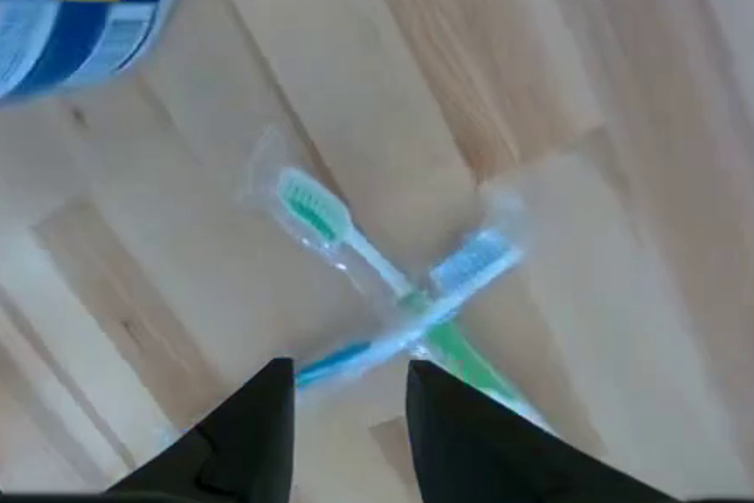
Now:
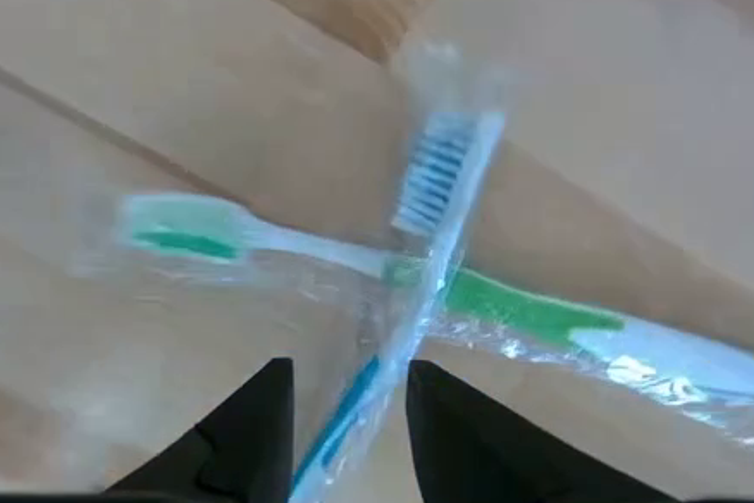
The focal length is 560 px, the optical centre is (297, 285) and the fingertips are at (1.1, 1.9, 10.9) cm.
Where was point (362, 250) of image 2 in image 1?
[401, 278]
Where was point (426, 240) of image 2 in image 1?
[442, 293]
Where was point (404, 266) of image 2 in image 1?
[420, 298]
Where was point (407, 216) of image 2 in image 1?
[439, 274]
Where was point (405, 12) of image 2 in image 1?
[505, 165]
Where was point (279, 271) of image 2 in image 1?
[351, 264]
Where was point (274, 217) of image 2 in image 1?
[363, 229]
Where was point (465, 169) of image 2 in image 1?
[488, 269]
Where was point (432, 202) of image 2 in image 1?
[458, 275]
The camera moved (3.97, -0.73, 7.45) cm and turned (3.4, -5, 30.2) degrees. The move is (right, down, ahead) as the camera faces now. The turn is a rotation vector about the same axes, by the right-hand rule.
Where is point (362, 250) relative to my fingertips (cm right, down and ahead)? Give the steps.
Same point in image 1: (401, 278)
Lens distortion: small
Without the rotation = (401, 278) rotated by (-3.4, 5, -30.2) degrees = (441, 245)
Shift in x = 441 - 362 = 79 px
Pixels from centre = 441 - 297 = 144 px
Depth = (focal length · move right - pixels from centre · move ahead) / shift = (560 · 3.97 - 144 · 7.45) / 79 = (2223.2 - 1072.8) / 79 = 1150.4 / 79 = 14.6 cm
Right of the camera = (x - centre x) · depth / focal length = (362 - 297) · 14.6 / 560 = 1.7 cm
Down from the camera = (y - centre y) · depth / focal length = (250 - 285) · 14.6 / 560 = -0.9 cm
Offset = (right, down, depth) - fingertips = (1.7, -0.9, 14.6) - (1.1, 1.9, 10.9) = (0.6, -2.8, 3.7) cm
Between the fingers? no
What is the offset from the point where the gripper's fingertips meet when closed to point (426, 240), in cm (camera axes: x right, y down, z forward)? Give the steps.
Same point in image 1: (442, 293)
Lens distortion: small
Without the rotation = (442, 293) rotated by (-3.4, 5, -30.2) degrees = (485, 237)
Shift in x = 485 - 426 = 59 px
Pixels from centre = 485 - 297 = 188 px
Depth = (focal length · move right - pixels from centre · move ahead) / shift = (560 · 3.97 - 188 · 7.45) / 59 = (2223.2 - 1400.6) / 59 = 822.6 / 59 = 13.9 cm
Right of the camera = (x - centre x) · depth / focal length = (426 - 297) · 13.9 / 560 = 3.2 cm
Down from the camera = (y - centre y) · depth / focal length = (240 - 285) · 13.9 / 560 = -1.1 cm
Offset = (right, down, depth) - fingertips = (3.2, -1.1, 13.9) - (1.1, 1.9, 10.9) = (2.1, -3.0, 3.0) cm
Between the fingers? no
